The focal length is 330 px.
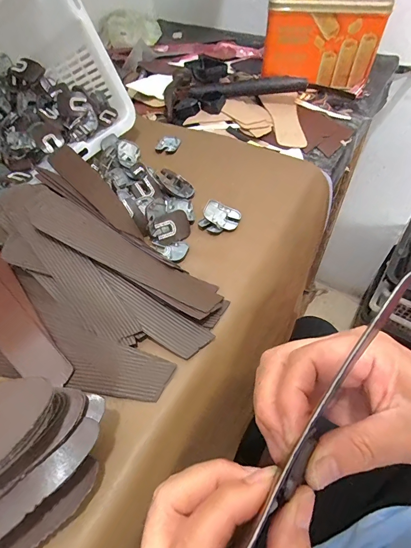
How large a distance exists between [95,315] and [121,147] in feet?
0.83

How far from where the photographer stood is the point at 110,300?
0.911 ft

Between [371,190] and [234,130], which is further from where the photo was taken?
[371,190]

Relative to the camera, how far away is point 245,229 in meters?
0.35

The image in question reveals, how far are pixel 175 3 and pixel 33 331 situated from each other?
0.92 metres

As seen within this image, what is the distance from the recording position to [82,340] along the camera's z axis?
10.46 inches

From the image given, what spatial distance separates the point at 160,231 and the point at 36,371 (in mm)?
171

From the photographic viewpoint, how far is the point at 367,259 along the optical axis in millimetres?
1145

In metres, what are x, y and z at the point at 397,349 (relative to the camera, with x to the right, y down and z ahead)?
(0.104, 0.041, 0.178)

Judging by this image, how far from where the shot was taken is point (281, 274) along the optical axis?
363 mm

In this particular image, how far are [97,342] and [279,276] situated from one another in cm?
19.9

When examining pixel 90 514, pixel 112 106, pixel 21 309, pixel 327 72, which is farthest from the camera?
pixel 327 72

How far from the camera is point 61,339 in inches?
10.44

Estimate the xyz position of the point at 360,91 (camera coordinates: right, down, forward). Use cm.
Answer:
(26.6, -31.4, 56.5)

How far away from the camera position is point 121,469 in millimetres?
222

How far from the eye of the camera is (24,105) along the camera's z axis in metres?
0.44

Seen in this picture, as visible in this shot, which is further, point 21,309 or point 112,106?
point 112,106

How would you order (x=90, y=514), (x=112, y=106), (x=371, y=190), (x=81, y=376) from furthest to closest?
(x=371, y=190) > (x=112, y=106) > (x=81, y=376) > (x=90, y=514)

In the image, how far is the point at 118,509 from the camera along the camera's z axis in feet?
0.70

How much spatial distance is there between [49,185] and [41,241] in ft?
0.22

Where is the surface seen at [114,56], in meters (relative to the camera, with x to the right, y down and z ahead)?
(-0.188, -0.450, 0.679)

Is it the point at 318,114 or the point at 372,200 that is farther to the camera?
the point at 372,200

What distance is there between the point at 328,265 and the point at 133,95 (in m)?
0.93
